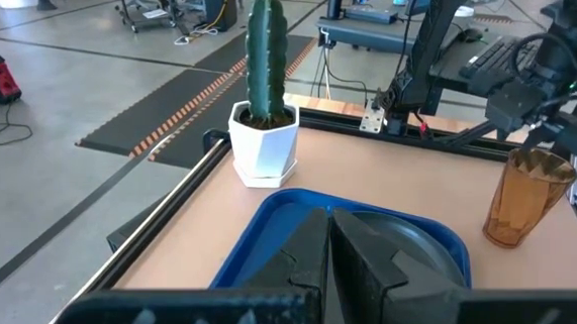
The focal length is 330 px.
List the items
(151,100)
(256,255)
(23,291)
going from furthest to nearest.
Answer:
(151,100) → (23,291) → (256,255)

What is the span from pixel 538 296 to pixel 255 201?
63.2 cm

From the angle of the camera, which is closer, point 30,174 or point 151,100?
point 30,174

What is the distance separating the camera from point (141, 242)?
55.6cm

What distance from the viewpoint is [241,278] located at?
1.702ft

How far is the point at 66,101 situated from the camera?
2868mm

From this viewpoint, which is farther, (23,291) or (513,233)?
(23,291)

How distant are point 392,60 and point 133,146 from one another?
2819 millimetres

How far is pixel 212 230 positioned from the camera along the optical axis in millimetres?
590

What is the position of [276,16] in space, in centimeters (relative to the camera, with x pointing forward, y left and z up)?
(50.5, 1.8, 22.4)

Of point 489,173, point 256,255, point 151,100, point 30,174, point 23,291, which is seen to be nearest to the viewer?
point 256,255

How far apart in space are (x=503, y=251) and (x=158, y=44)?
4243 millimetres

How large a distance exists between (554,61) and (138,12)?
546.1cm

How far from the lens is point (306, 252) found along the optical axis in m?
0.070

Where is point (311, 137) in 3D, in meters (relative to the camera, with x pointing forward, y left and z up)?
(0.878, -0.063, 0.065)

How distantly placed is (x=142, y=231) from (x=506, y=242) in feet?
2.174

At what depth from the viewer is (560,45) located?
1.230 ft

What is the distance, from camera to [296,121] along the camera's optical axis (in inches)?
24.88

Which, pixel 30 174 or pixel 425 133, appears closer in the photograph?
pixel 425 133

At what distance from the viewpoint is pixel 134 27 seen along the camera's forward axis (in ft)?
14.468

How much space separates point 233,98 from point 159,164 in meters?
1.012

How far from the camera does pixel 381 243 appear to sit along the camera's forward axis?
76mm

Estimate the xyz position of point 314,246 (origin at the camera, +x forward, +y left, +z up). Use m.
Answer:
(0.074, -0.006, -0.019)
